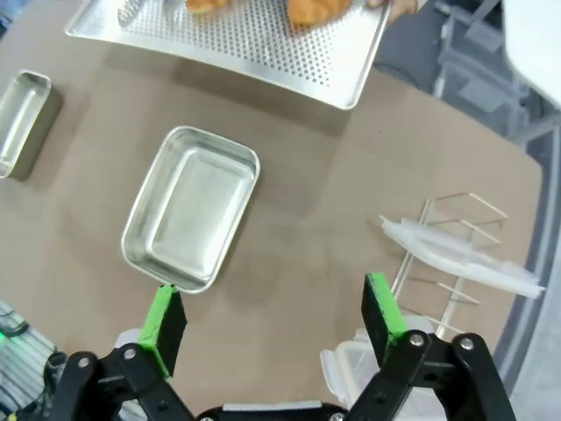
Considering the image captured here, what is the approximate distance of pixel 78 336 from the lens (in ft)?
1.319

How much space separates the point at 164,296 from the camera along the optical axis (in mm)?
121

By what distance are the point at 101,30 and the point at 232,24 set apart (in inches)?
7.25

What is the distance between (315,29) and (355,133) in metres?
0.157

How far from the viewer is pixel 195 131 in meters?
0.377

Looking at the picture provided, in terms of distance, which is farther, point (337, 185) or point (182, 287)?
point (337, 185)

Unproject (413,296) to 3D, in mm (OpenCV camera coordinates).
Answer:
(180, 108, 400)

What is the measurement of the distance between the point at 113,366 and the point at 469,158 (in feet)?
1.618

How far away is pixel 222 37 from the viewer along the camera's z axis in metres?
0.321

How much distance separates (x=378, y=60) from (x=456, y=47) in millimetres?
440

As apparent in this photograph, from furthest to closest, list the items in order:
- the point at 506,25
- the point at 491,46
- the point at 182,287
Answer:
the point at 491,46 → the point at 506,25 → the point at 182,287

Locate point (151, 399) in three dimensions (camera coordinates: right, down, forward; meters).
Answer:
(-0.035, 0.049, 0.071)

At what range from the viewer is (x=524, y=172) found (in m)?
0.414

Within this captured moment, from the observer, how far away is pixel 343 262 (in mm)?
407

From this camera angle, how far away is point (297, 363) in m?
0.394

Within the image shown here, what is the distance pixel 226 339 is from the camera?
400 mm

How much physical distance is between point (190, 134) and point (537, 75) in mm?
653

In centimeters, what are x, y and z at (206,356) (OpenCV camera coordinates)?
(-10.0, 18.9, 39.8)

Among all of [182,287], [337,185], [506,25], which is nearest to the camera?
[182,287]

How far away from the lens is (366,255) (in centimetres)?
40.7

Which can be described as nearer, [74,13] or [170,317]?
[170,317]

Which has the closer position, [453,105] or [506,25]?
[506,25]

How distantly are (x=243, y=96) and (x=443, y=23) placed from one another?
167.2cm
